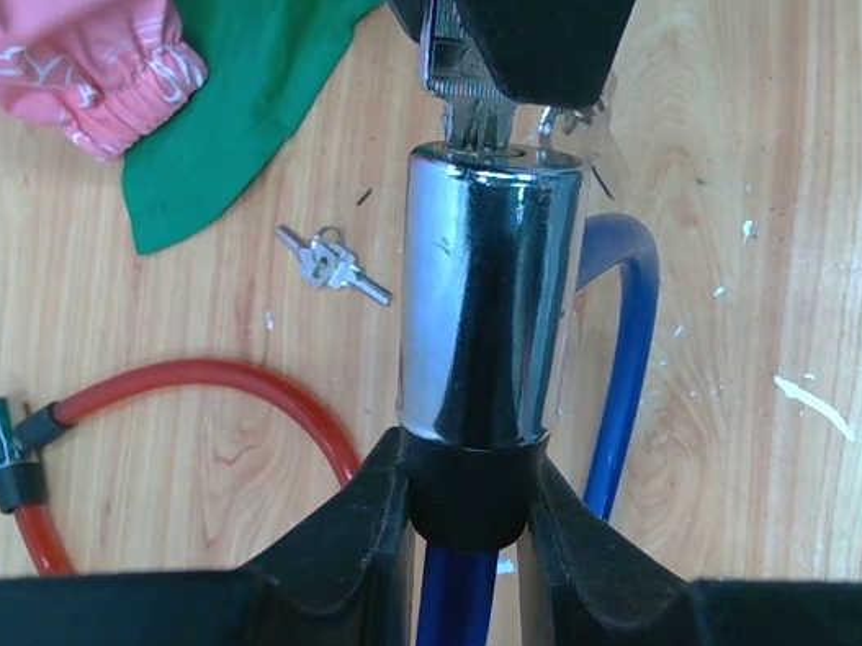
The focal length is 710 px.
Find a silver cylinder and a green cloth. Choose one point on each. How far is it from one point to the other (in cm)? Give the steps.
Silver cylinder: pixel (493, 226), depth ≈ 8.7 cm
Green cloth: pixel (265, 20), depth ≈ 34.1 cm
Difference in the image plane ≈ 18.7 cm
Depth difference = 34.1 − 8.7 = 25.4 cm
Distance = √(difference in the image plane² + depth difference²) = √(18.7² + 25.4²) = 31.5 cm
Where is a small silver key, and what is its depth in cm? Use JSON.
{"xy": [329, 265], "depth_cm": 32.6}
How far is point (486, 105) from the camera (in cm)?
9.2
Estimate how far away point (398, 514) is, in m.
0.10
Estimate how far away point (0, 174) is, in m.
0.41
